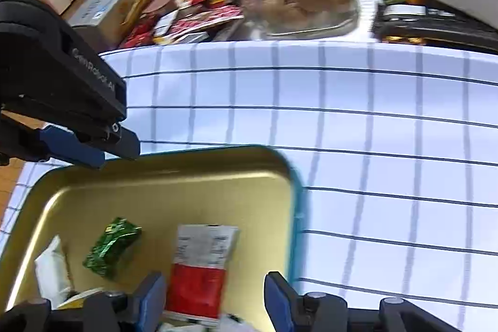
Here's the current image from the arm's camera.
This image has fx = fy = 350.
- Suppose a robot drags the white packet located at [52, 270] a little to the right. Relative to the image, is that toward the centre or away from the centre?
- Toward the centre.
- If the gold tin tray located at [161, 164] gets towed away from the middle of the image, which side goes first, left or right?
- Left.
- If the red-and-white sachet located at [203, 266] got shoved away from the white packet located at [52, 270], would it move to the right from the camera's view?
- Yes.
